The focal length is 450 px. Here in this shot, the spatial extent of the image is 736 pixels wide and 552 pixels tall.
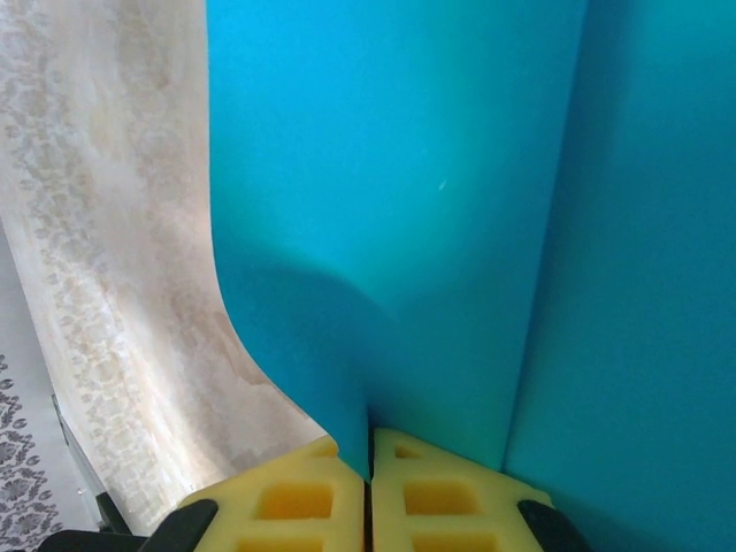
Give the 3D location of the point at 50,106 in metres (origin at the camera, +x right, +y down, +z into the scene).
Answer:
(-0.152, -0.084, 0.214)

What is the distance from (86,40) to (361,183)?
0.483ft

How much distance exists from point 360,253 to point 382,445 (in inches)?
1.37

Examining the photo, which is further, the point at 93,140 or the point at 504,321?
the point at 93,140

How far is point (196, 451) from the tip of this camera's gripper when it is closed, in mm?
127

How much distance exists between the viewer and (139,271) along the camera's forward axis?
0.181 metres

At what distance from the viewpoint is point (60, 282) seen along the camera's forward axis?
32.5 centimetres

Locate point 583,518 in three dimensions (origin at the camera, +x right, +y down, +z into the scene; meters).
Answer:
(0.030, 0.033, 0.062)

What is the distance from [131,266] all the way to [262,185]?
137mm

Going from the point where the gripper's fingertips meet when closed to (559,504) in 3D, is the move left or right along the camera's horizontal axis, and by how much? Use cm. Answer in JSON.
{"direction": "right", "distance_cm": 2.7}

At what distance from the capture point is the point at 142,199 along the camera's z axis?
0.515 ft

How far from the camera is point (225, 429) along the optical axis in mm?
157

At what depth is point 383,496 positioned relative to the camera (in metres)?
0.065

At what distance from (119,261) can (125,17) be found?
4.12 inches

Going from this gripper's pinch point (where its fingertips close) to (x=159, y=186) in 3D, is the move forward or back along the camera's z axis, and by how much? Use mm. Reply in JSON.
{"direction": "forward", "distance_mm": 49}

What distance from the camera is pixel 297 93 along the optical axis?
0.069m

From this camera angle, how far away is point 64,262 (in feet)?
0.955

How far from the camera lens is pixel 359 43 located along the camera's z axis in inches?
2.46

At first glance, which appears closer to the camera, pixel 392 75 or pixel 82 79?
pixel 392 75

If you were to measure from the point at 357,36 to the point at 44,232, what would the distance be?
1.123 ft

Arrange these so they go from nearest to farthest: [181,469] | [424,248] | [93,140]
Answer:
[424,248] → [93,140] → [181,469]

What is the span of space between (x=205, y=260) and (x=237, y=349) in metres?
0.027

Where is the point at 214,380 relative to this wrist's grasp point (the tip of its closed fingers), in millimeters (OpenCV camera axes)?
(-53, -2, 59)

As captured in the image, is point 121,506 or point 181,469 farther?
point 121,506

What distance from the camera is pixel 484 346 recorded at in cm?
6.7

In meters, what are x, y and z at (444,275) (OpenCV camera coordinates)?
(0.011, -0.001, 0.066)

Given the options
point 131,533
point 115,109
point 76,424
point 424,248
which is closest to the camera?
point 424,248
